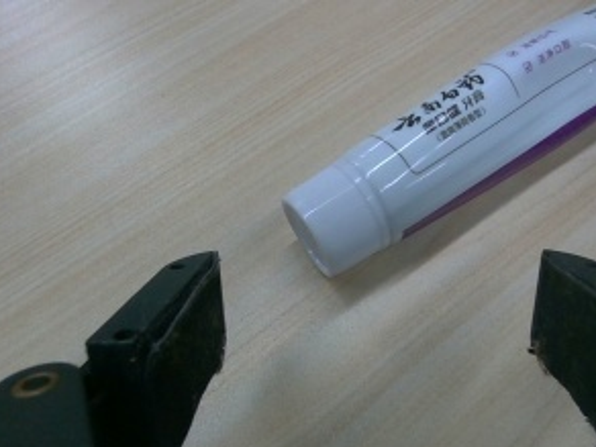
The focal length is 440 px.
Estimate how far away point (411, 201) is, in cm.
12.3
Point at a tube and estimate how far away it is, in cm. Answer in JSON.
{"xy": [517, 107], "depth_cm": 13.1}
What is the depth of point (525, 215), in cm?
14.3
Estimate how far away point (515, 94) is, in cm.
13.1
